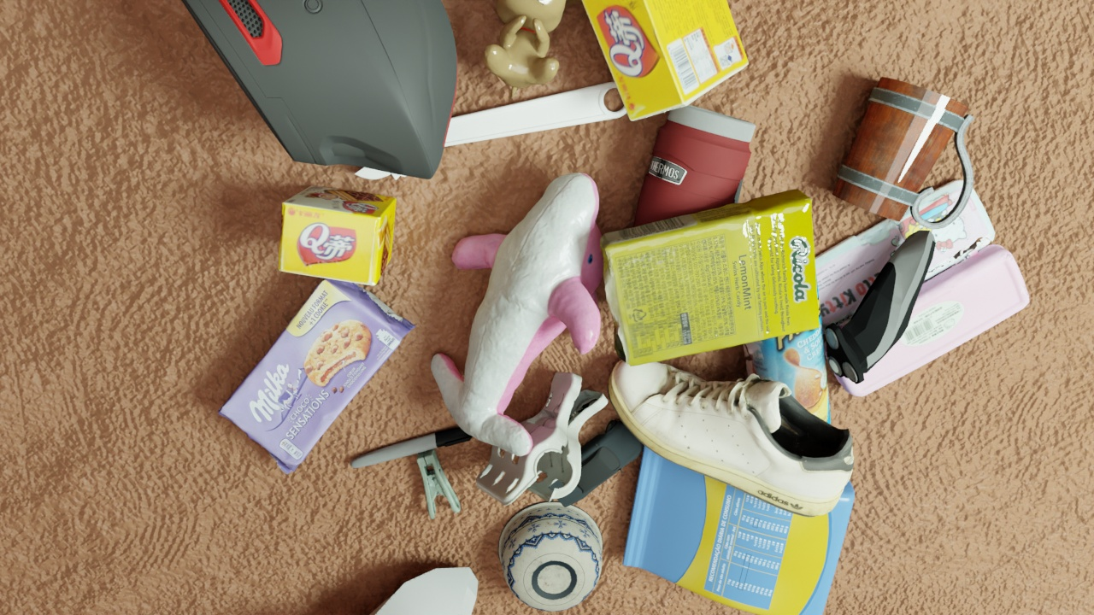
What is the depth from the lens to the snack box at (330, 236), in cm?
69.7
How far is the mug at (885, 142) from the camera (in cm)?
71.5
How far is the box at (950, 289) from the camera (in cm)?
77.7
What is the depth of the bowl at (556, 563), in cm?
83.6
